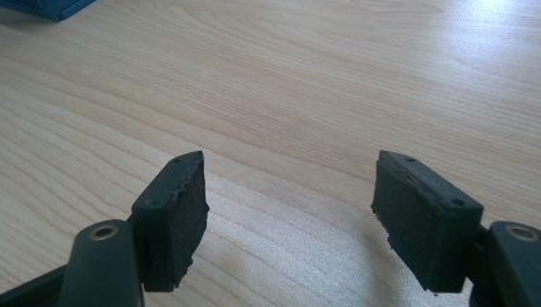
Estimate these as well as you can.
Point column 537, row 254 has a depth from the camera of 5.7 cm.
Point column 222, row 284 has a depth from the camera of 10.9 cm.
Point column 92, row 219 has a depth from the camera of 13.0 cm.
